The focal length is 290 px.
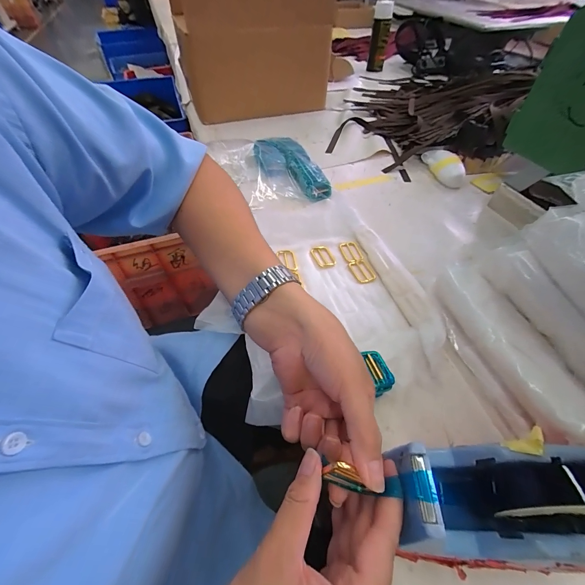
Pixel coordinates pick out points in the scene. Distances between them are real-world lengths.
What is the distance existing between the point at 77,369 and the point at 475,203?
2.195 ft

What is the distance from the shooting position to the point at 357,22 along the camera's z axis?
5.462 ft

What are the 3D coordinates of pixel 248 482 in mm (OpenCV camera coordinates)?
(-57, 245, 378)

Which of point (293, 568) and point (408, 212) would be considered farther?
point (408, 212)

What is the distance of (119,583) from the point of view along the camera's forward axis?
0.177m

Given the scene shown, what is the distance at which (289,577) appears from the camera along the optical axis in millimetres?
171

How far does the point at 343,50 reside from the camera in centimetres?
135.5

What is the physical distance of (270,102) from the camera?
37.61 inches

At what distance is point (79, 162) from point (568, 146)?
47.6 centimetres

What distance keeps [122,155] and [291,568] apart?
317 millimetres

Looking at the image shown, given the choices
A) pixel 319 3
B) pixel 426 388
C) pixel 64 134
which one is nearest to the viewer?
pixel 64 134

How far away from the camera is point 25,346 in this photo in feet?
0.529

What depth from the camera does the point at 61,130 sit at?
197 millimetres

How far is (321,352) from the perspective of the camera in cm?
23.2

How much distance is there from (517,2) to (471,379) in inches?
95.54

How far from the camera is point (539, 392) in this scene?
0.894 ft

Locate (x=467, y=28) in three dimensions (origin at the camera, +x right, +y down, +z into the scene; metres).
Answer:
(0.809, -1.219, 1.350)

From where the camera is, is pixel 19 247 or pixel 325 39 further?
pixel 325 39

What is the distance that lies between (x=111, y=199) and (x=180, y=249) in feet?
2.750

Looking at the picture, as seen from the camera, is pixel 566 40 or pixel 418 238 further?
pixel 418 238

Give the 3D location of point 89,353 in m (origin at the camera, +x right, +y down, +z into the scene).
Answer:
(-0.133, 0.040, 0.191)

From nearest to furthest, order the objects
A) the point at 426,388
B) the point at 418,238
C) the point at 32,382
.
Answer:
1. the point at 32,382
2. the point at 426,388
3. the point at 418,238

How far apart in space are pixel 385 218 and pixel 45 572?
58.9 centimetres
